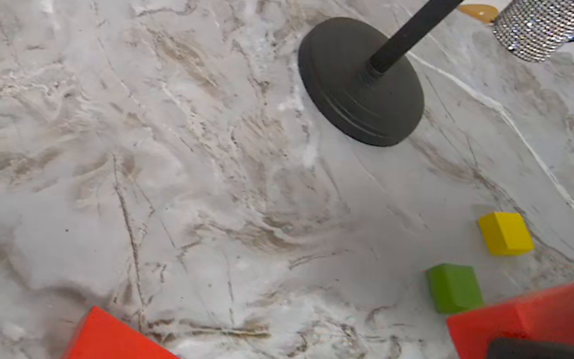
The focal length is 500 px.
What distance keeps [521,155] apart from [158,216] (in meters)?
0.380

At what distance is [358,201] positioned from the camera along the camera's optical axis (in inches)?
16.17

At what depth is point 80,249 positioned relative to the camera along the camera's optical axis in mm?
267

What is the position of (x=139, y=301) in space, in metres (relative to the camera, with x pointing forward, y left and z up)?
(0.276, 0.083, -0.066)

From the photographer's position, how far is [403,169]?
1.499 feet

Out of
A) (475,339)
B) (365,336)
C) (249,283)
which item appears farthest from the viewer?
(365,336)

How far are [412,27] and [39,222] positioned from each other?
0.304 m

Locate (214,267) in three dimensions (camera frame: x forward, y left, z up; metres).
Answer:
(0.314, 0.046, -0.052)

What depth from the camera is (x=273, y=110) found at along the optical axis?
40.5 centimetres

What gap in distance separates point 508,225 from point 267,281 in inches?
8.82

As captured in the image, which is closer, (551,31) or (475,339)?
(475,339)

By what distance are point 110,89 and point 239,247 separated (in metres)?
0.131

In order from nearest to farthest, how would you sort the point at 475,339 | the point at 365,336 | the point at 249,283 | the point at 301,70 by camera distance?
1. the point at 475,339
2. the point at 249,283
3. the point at 365,336
4. the point at 301,70

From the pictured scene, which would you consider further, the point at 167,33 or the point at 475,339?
the point at 167,33

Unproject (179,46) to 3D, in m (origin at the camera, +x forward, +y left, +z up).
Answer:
(0.379, 0.082, 0.093)

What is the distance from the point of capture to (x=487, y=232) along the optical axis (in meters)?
0.470

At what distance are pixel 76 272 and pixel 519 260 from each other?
0.369 meters

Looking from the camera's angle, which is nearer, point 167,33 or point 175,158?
point 175,158

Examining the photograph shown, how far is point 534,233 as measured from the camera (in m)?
0.512

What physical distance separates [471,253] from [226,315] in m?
0.229

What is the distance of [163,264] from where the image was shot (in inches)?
11.58

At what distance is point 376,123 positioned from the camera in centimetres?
44.0

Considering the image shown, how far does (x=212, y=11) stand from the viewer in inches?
16.39
